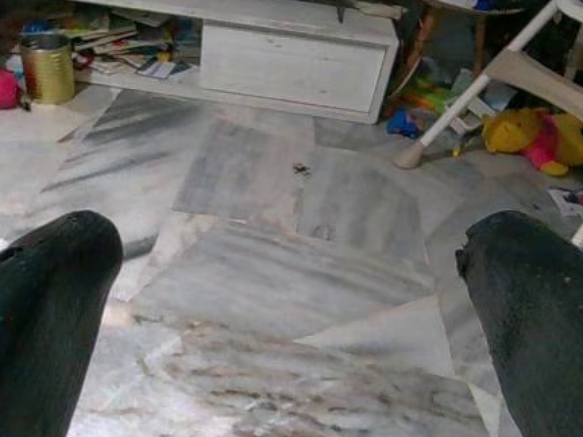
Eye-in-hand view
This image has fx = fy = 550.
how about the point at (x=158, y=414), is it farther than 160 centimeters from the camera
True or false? false
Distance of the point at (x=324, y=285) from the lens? Somewhere near 112.6 centimeters.
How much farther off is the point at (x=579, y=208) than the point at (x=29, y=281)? Depth difference is 140.0 centimeters.
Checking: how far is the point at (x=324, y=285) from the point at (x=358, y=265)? They're about 10.3 centimeters apart.
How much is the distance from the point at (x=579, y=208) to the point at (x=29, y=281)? Approximately 160.1 centimeters.
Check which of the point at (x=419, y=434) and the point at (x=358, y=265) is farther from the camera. The point at (x=358, y=265), I'd say.
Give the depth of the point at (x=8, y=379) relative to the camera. 5.9 centimeters or so.
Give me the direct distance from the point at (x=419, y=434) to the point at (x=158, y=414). Straight line: 42.3 centimeters.
